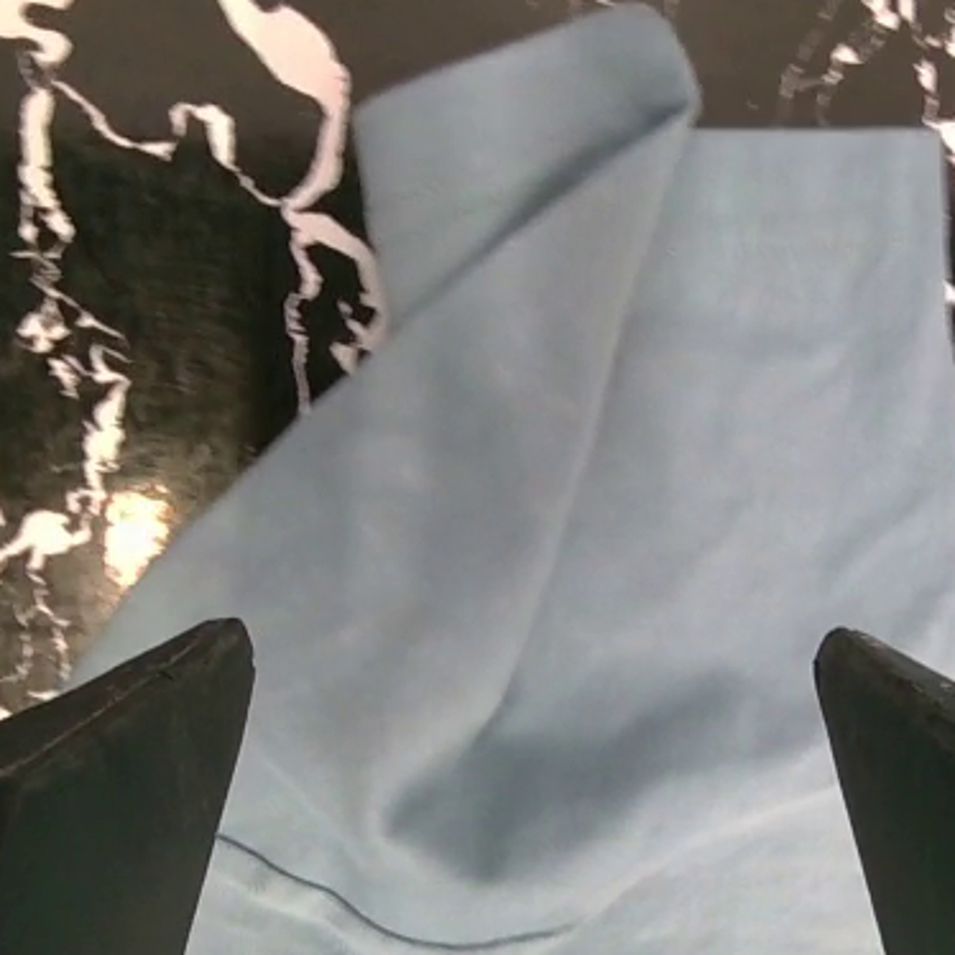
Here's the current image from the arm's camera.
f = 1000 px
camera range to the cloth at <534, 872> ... 197 mm
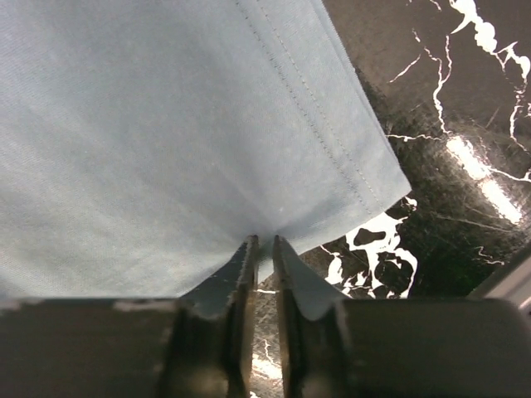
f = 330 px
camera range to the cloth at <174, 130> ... 126 mm
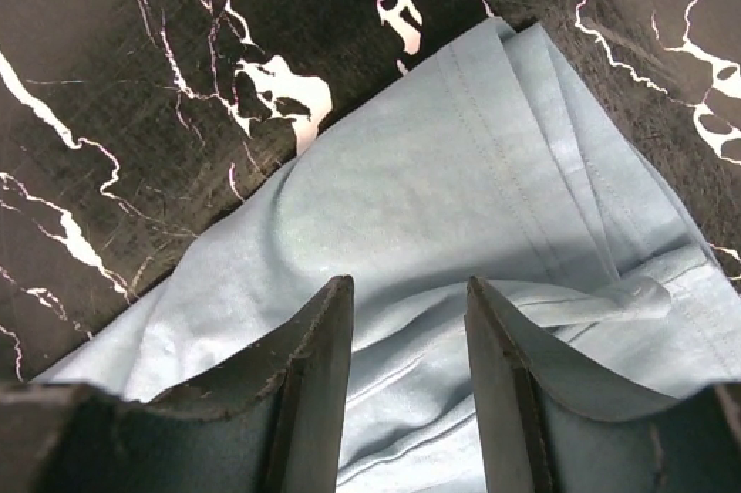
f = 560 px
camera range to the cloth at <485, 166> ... 219 mm
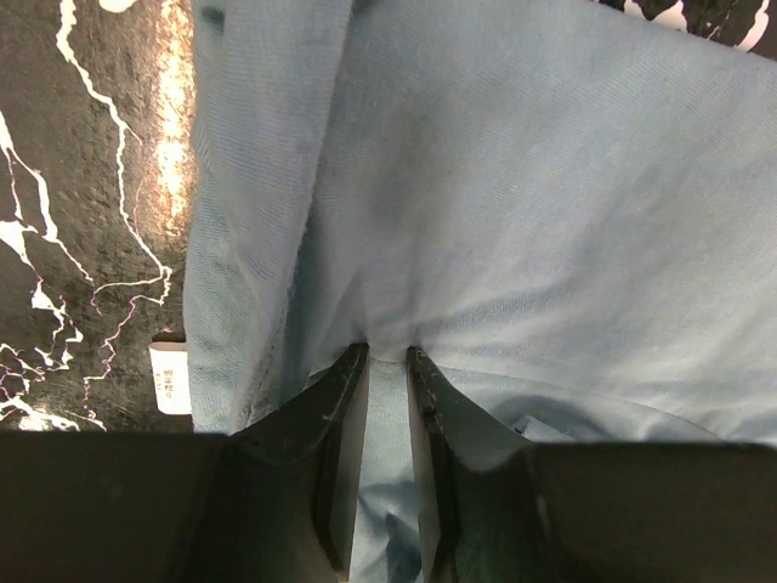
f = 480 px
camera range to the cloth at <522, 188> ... 117 mm
